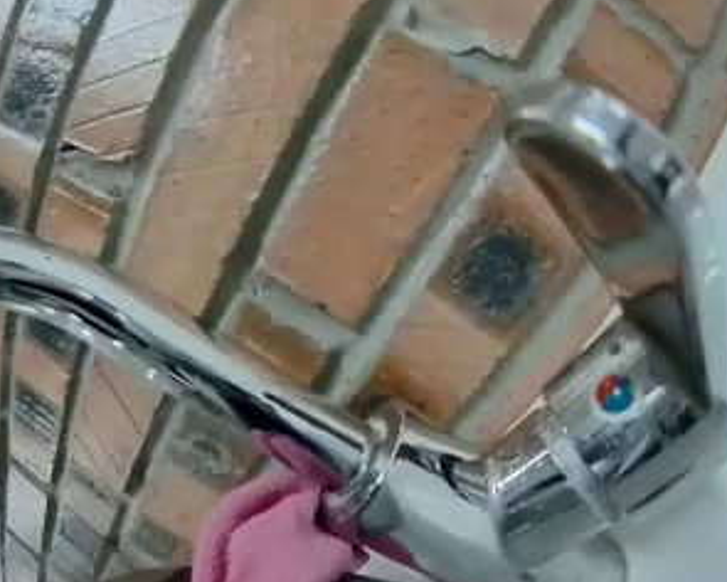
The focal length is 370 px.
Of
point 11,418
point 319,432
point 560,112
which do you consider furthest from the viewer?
point 11,418

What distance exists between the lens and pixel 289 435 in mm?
91

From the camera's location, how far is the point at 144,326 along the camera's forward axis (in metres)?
0.09

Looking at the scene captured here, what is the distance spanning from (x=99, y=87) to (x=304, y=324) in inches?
5.93

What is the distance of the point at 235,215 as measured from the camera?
156mm

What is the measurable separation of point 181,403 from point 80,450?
0.333ft

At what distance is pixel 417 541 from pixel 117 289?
11.5 centimetres

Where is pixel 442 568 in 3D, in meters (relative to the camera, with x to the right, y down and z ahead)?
(0.032, 0.091, 0.107)

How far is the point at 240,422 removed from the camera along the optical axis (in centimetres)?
9.0

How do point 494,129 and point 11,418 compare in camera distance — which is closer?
point 494,129

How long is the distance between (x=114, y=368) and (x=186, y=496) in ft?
0.30

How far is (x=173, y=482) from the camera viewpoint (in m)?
0.18

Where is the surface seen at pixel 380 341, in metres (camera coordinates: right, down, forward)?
(0.008, 0.022, 0.164)

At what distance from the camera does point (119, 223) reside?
0.16m

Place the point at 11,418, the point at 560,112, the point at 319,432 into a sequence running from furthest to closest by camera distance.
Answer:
the point at 11,418, the point at 560,112, the point at 319,432

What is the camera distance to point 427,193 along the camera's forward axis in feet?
0.50

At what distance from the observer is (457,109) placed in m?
0.15

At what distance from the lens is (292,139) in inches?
5.94

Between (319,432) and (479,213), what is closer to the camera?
(319,432)

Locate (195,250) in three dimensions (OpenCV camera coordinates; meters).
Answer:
(-0.074, -0.021, 0.159)

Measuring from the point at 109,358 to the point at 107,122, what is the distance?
124 millimetres

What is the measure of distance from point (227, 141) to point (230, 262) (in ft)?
0.17

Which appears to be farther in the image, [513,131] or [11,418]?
[11,418]
